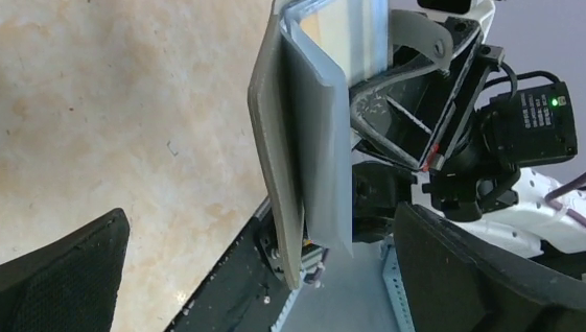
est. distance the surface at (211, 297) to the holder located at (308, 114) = 31.3 cm
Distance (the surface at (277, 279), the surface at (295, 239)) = 36.2 cm
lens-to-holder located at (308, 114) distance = 16.2 cm
